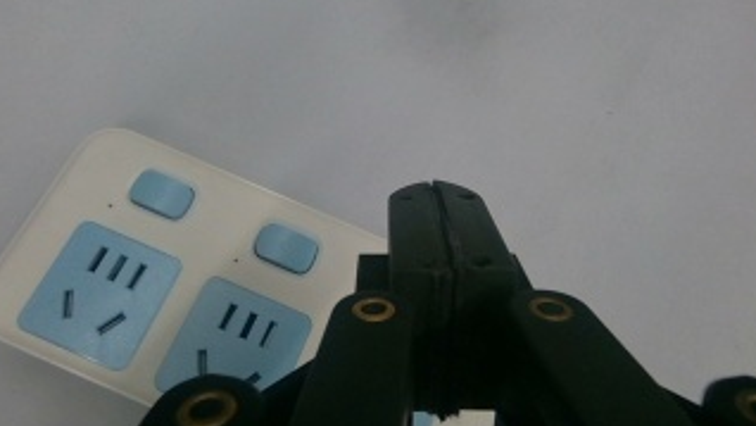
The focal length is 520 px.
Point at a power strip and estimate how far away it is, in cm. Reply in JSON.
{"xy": [169, 277], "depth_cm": 15.1}
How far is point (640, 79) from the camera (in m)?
0.232
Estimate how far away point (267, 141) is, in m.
0.201
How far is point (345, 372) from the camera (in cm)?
6.0
